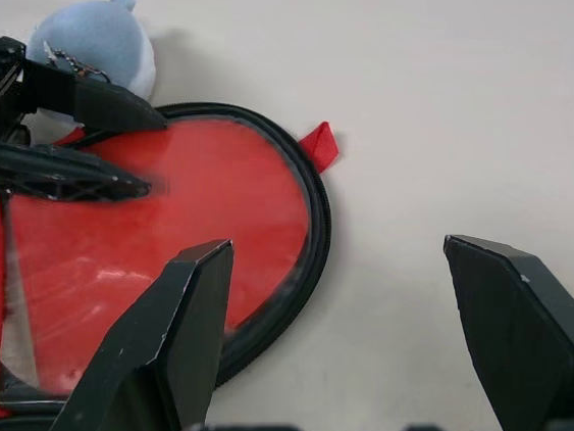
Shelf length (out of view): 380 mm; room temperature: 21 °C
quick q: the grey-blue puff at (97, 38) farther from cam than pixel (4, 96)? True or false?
True
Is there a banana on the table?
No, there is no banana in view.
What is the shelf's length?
380 mm
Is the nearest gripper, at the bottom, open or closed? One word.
Open
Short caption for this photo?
Robot grippers near a red, black-trimmed pouch
